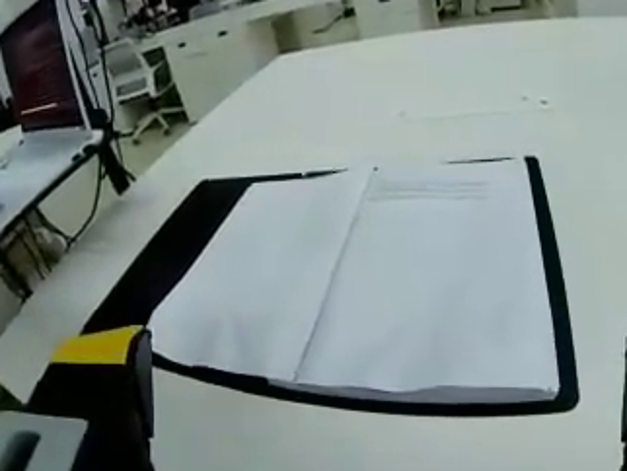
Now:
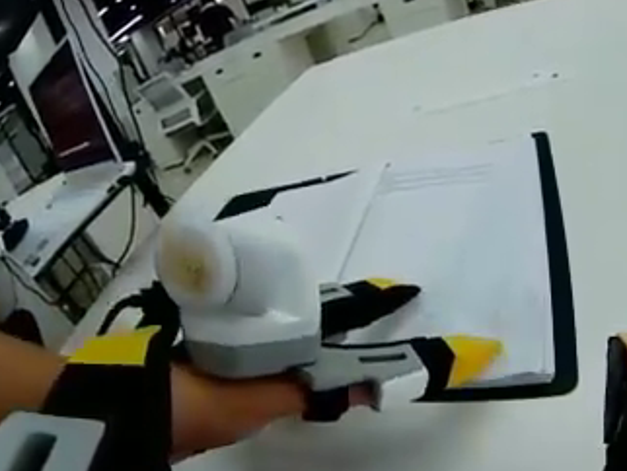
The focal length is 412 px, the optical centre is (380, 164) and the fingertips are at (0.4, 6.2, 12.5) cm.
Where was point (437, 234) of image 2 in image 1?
[432, 247]
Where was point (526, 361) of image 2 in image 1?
[529, 378]
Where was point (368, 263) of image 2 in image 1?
[361, 271]
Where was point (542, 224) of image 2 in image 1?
[537, 248]
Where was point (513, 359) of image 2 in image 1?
[515, 376]
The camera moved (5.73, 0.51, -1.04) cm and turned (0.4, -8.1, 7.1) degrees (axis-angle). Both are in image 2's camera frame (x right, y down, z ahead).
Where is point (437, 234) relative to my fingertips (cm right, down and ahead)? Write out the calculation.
Same point in image 1: (432, 247)
Lens distortion: small
Corrected for the turn = (432, 247) rotated by (-0.4, 8.1, -7.1) degrees = (503, 242)
Shift in x = 503 - 437 = 66 px
Pixels from centre = 503 - 380 = 123 px
Depth = (focal length * move right - pixels from centre * move ahead) / shift = (412 * 5.73 - 123 * (-1.04)) / 66 = (2360.76 - (-127.92)) / 66 = 2488.68 / 66 = 37.7 cm
Right of the camera: about 5.3 cm
Down from the camera: about 6.6 cm
From the fingertips = (right, down, depth) - fingertips = (5.3, 6.6, 37.7) - (0.4, 6.2, 12.5) = (4.9, 0.4, 25.2) cm
Between the fingers? no
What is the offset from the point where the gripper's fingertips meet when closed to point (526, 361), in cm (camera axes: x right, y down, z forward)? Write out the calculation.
Same point in image 1: (529, 378)
Lens distortion: too large to triangulate
Depth: about 22.6 cm
Right of the camera: about 9.2 cm
Down from the camera: about 12.4 cm
From the fingertips = (right, down, depth) - fingertips = (9.2, 12.4, 22.6) - (0.4, 6.2, 12.5) = (8.8, 6.2, 10.1) cm
Between the fingers? no
